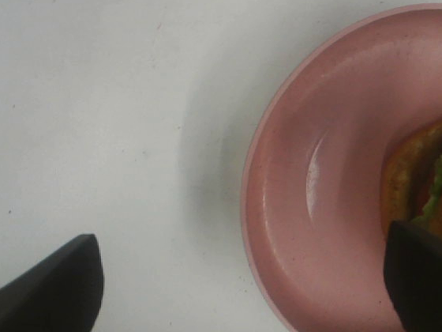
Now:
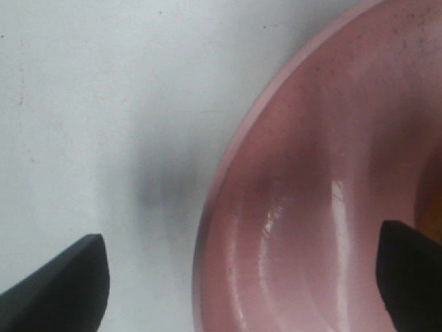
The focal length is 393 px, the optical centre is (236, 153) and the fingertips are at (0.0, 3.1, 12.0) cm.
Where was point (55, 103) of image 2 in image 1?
[179, 33]
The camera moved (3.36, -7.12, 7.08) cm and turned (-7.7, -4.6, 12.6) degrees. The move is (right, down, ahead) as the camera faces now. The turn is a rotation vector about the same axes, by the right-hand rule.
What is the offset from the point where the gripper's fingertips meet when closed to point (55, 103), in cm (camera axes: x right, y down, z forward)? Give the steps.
In image 1: (179, 33)
Lens distortion: small
Corrected for the turn = (179, 33) rotated by (7.7, 4.6, -12.6) degrees = (177, -13)
Disparity in x = 177 - 55 = 122 px
Pixels from centre = 177 - 236 = -59 px
Depth = (focal length · move right - pixels from centre · move ahead) / disparity = (393 · 3.36 - (-59) · 7.08) / 122 = (1320.48 - (-417.72)) / 122 = 1738.2 / 122 = 14.2 cm
Right of the camera = (x - centre x) · depth / focal length = (55 - 236) · 14.2 / 393 = -6.5 cm
Down from the camera = (y - centre y) · depth / focal length = (103 - 153) · 14.2 / 393 = -1.8 cm
From the fingertips = (right, down, depth) - fingertips = (-6.5, -1.8, 14.2) - (0.0, 3.1, 12.0) = (-6.5, -4.9, 2.2) cm
Is that point where the fingertips would close? no
